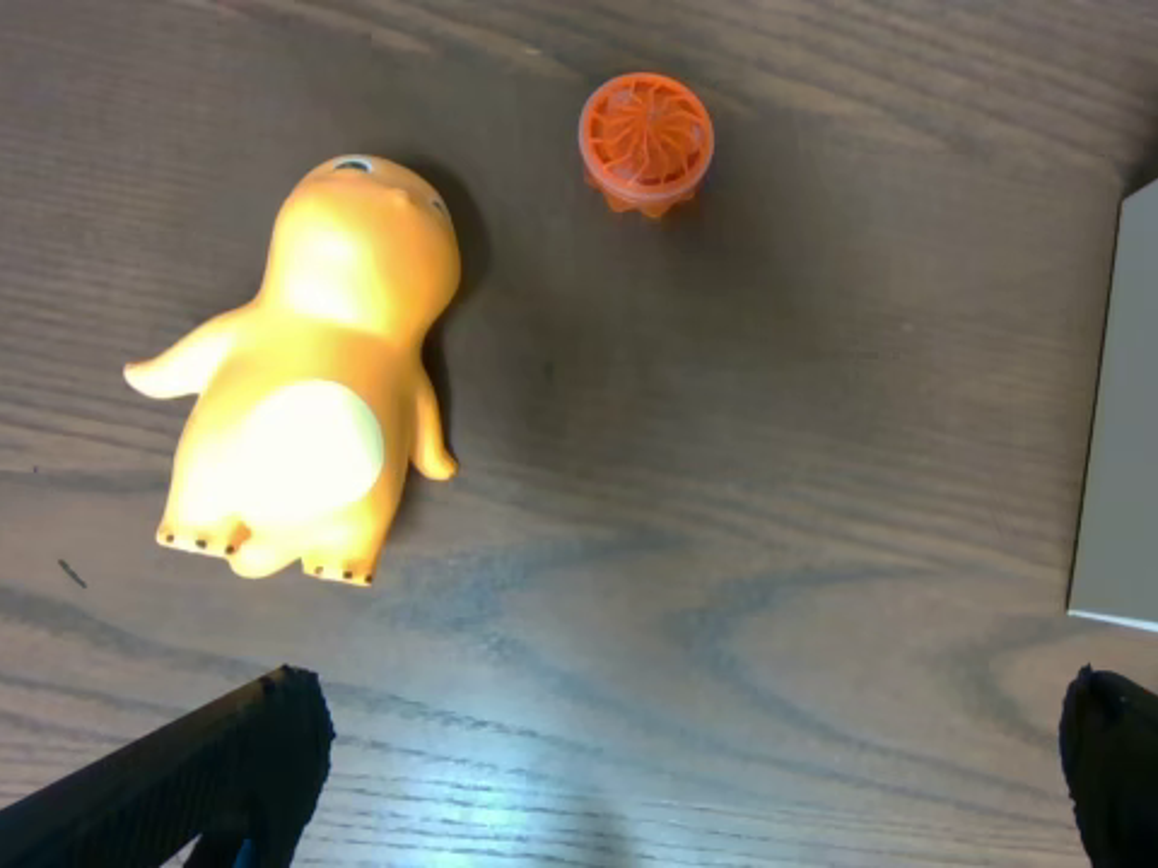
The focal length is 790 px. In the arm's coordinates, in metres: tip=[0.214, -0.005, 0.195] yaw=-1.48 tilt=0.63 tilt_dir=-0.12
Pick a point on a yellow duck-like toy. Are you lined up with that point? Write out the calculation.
Yellow duck-like toy: at (312, 420)
Going straight down, the gripper lands at: (603, 608)
Error right in the picture ≈ -0.090 m
Error up in the picture ≈ 0.057 m
Picture right, in the arm's axes = (cos(yaw), sin(yaw)) = (cos(-1.48), sin(-1.48)) = (0.091, -0.996)
Picture up, in the arm's axes = (-sin(yaw), cos(yaw)) = (0.996, 0.091)
Move = error right × picture right + error up × picture up = -0.090 × (0.091, -0.996) + 0.057 × (0.996, 0.091) = (0.049, 0.095) m
New position = tip + move = (0.214, -0.005) + (0.049, 0.095) = (0.263, 0.090) m
Distance to move = √(0.049² + 0.095²) = 0.107 m
Lined up (within 0.02 m)? 0.107 ≥ 0.02, so no
